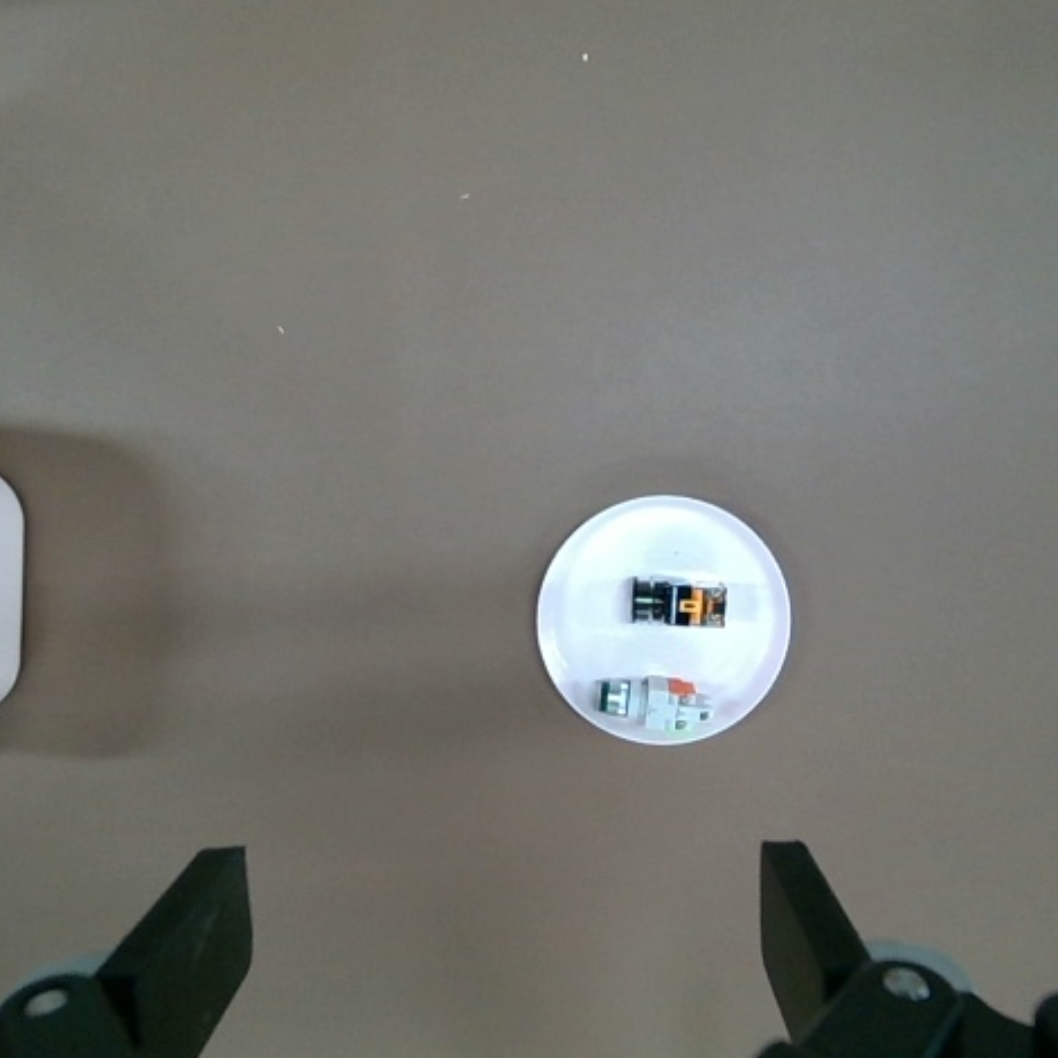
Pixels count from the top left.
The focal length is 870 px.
Please work out how wide the pink plate at 667,570 is. Reply in plain English.
The pink plate at 667,570 is roughly 0.188 m across.
